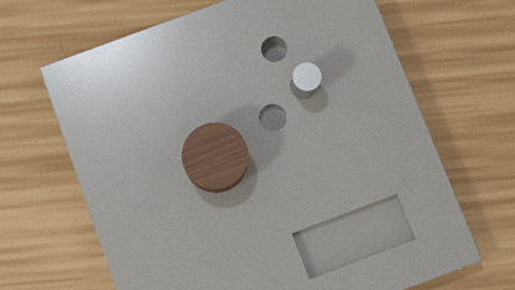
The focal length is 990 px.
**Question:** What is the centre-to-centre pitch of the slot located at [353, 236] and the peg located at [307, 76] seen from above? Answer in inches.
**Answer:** 3.0

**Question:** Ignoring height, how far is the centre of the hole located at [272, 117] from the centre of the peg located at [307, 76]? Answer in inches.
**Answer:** 0.8

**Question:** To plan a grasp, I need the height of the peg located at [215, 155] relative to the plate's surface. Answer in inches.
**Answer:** 0.9

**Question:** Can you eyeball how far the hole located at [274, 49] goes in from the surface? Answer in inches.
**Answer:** 0.4

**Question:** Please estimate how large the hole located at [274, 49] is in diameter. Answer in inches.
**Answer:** 0.5

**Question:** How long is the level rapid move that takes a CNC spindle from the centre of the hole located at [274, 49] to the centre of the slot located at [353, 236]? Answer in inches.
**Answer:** 3.8

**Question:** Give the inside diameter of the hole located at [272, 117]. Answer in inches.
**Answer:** 0.5

